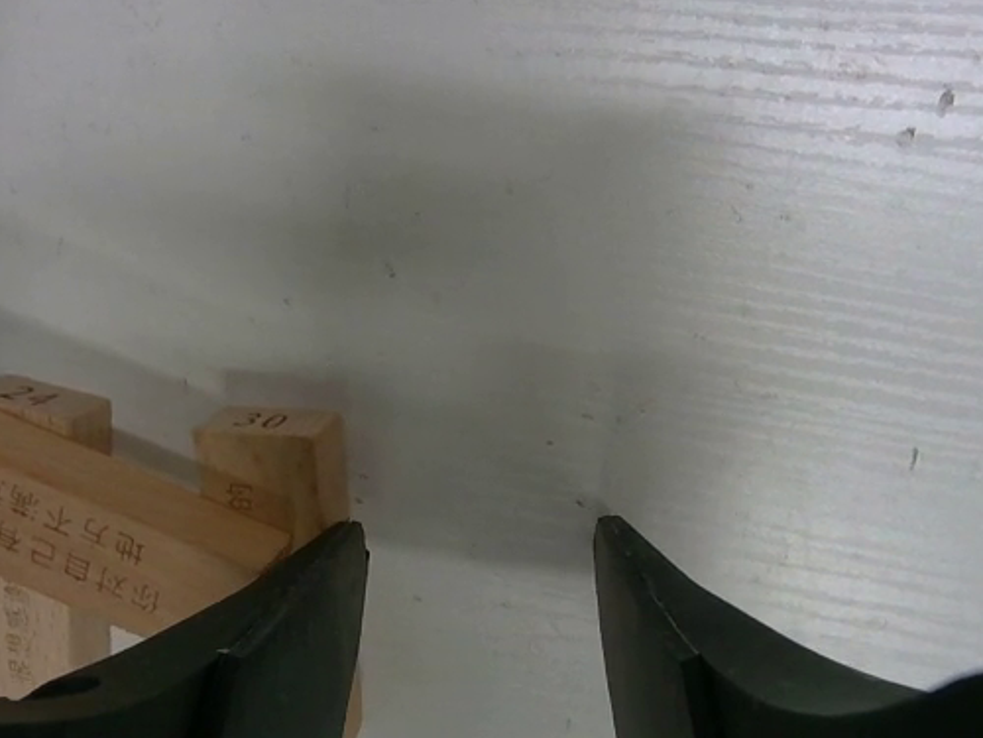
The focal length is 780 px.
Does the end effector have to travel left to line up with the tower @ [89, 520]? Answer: Yes.
